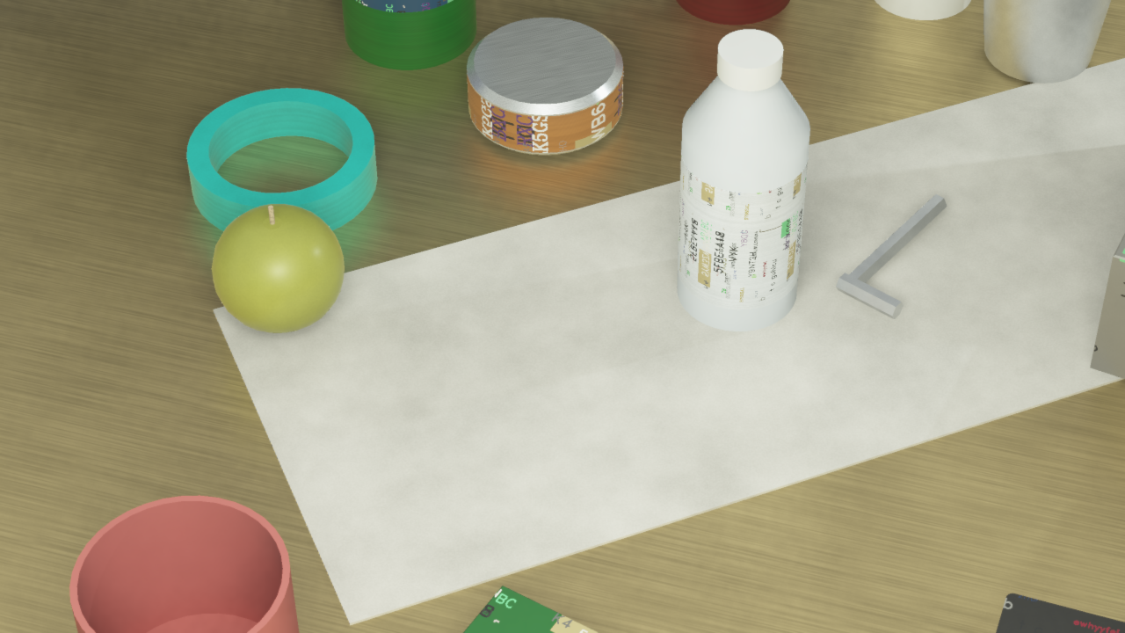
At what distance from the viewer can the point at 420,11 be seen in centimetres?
128.9

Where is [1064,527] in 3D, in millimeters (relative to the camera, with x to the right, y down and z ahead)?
(229, 96, 1065)

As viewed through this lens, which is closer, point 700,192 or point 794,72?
point 700,192

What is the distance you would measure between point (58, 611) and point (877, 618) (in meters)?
0.362

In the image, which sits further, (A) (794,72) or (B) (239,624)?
(A) (794,72)

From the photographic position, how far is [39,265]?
47.24 inches

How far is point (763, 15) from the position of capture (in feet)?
4.407

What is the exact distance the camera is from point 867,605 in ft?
3.390

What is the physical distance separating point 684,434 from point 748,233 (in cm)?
10.1

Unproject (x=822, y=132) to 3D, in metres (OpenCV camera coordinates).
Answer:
(0.142, -0.100, 1.272)

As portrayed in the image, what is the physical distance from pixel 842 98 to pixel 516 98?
188mm

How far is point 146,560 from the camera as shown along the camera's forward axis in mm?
993

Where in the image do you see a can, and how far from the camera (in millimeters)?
(545, 86), 1247 millimeters

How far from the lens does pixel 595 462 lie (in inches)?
43.10

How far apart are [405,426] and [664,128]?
26.0cm

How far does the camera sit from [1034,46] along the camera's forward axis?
4.197 ft

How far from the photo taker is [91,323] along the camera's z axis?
1.169 metres

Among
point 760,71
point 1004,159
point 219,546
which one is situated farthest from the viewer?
point 1004,159
